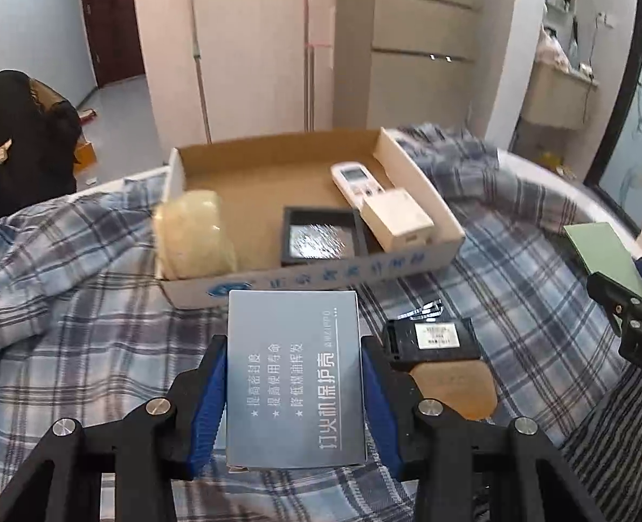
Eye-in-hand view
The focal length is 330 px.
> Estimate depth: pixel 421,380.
Approximately 19.1 cm.
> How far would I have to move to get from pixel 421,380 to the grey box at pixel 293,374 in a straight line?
Approximately 11.7 cm.
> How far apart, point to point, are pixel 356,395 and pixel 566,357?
Approximately 23.4 cm.
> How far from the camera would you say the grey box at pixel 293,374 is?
Approximately 10.6 cm.
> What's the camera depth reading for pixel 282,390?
Approximately 10.3 cm.
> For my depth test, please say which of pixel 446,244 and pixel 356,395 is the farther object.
Pixel 446,244.
